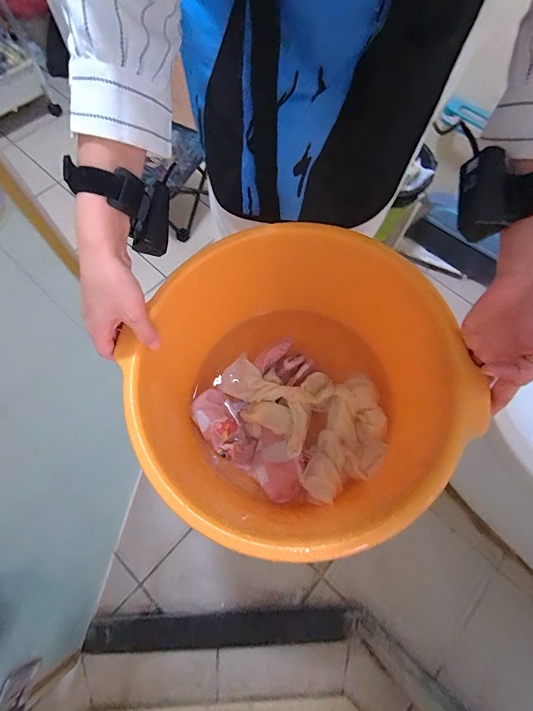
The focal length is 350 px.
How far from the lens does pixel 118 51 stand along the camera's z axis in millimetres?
266

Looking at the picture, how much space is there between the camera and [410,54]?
40.9 centimetres

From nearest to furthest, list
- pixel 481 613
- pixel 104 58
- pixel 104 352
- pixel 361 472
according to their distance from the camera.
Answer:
pixel 104 58
pixel 104 352
pixel 361 472
pixel 481 613

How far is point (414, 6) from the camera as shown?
37.4 cm

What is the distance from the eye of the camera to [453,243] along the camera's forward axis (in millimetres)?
1167

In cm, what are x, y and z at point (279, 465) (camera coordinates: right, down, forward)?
(1.9, 15.3, 48.9)

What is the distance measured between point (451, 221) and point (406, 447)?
0.974 meters

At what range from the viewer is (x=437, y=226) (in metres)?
1.172

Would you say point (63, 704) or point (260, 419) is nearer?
point (260, 419)

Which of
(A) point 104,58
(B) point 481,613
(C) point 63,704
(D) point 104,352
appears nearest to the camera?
(A) point 104,58

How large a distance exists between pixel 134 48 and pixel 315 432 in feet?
1.552

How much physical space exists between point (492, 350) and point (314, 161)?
35.8 centimetres

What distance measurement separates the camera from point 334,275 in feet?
1.556

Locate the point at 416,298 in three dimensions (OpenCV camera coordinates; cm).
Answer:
(16.9, -6.5, 39.7)

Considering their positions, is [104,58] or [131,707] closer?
[104,58]

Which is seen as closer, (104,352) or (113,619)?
(104,352)

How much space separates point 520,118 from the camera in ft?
0.925

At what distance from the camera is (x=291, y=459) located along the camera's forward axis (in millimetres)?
494

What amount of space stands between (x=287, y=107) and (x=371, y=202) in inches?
7.39

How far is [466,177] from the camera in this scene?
0.297 meters

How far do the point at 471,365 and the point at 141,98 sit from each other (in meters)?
0.387

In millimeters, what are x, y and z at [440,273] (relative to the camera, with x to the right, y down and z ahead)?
(588, -277, 1190)

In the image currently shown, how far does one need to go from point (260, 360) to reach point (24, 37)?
167.7 centimetres
